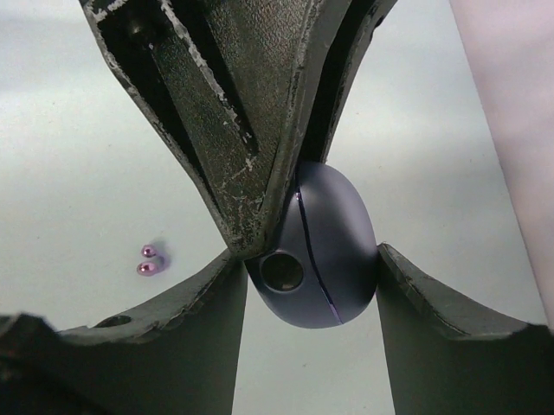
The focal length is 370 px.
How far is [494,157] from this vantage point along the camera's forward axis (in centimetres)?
52.5

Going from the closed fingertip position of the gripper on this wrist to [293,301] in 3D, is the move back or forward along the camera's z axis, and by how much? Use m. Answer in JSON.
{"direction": "back", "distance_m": 0.018}

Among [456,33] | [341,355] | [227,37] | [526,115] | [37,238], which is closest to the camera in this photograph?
[227,37]

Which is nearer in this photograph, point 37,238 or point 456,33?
point 37,238

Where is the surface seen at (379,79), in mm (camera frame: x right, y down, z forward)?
(142, -177, 501)

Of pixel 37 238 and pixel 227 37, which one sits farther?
pixel 37 238

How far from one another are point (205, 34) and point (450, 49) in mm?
577

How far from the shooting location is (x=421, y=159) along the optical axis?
0.49 meters

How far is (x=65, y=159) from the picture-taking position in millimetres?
373

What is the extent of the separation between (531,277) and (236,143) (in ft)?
1.78

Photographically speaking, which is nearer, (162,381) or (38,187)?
(162,381)

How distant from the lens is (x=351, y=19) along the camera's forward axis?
0.11 m

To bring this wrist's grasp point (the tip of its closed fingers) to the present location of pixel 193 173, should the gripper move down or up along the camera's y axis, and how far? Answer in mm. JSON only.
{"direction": "up", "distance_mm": 28}

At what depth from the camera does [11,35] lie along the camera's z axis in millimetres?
390

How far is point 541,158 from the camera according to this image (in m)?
0.47

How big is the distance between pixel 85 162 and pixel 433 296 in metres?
0.37

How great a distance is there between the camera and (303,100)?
0.325 feet

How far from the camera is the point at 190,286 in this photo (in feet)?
0.33

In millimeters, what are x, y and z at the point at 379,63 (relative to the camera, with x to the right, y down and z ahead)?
(144, -201, 508)

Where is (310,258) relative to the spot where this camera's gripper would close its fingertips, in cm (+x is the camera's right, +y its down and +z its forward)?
(-0.3, -0.1, -2.7)

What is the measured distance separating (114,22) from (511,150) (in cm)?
56.6

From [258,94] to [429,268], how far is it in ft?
1.36

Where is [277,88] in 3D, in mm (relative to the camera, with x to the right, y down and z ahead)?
(0, -31, 99)

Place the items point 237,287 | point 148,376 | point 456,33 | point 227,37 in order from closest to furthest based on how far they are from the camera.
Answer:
point 148,376
point 227,37
point 237,287
point 456,33

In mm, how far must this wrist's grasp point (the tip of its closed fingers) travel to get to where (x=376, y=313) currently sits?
304

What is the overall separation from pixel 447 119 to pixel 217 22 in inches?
19.71

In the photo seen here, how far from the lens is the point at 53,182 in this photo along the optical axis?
1.200ft
